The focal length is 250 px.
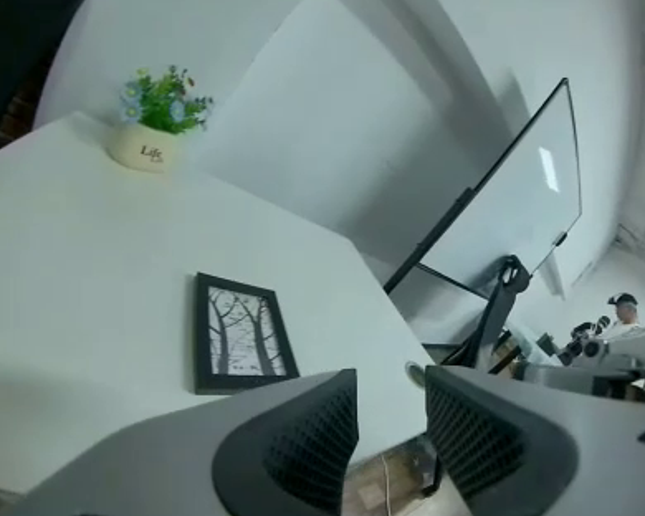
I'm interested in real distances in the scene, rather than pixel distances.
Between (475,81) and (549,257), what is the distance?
6.951ft

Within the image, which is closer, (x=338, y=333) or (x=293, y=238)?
(x=338, y=333)

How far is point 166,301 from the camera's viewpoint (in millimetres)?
270

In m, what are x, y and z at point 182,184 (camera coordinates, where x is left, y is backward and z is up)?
(0.279, -0.475, 0.140)

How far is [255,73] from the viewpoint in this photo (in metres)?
0.609

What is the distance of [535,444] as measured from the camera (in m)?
0.038

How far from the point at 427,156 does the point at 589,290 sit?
4890mm

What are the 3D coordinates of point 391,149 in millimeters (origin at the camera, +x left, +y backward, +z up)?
(-243, -856, 407)

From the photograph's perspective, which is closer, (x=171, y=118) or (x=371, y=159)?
(x=171, y=118)

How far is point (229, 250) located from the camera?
1.360ft

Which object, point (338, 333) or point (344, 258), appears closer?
point (338, 333)

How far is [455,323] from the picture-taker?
2.007m

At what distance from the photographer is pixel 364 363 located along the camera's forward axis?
37.8 cm

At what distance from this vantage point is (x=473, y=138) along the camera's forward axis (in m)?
0.898

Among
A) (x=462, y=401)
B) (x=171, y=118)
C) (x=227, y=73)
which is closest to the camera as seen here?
(x=462, y=401)

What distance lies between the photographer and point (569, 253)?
188.6 cm

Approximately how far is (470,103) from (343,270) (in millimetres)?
873

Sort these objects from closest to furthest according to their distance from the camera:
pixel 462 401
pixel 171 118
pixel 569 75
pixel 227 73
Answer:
1. pixel 462 401
2. pixel 171 118
3. pixel 227 73
4. pixel 569 75

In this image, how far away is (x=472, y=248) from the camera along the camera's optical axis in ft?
2.949

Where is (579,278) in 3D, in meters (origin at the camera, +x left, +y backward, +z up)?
(-4.276, -2.816, -0.411)

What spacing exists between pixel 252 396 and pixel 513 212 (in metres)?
1.149

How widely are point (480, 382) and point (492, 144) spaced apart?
1284mm

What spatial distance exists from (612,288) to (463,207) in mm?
4965
